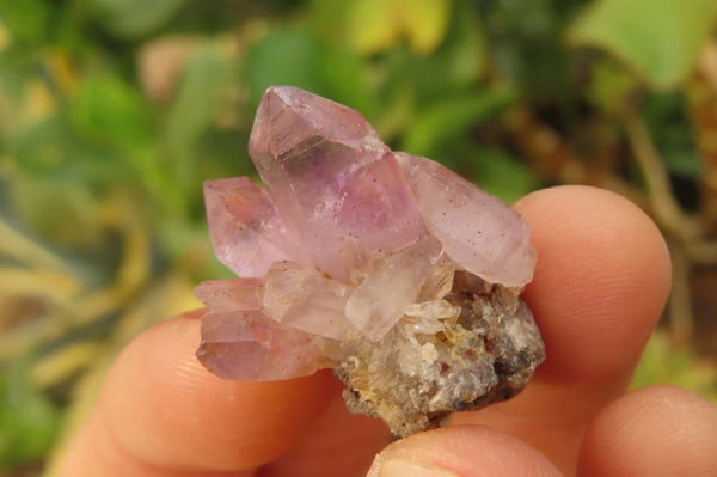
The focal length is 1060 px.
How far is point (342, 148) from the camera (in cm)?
10.3
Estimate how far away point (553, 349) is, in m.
0.122
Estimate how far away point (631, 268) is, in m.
0.119
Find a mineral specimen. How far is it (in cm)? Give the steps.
Position in the image: (365, 270)
Opposite edges: (219, 179), (527, 380)
Apparent size = √((527 - 219)² + (380 - 179)²) = 368 px
Real size ≈ 3.7 cm
Depth = focal length · real size / apparent size = 1060 · 3.7 / 368 = 10.7 cm
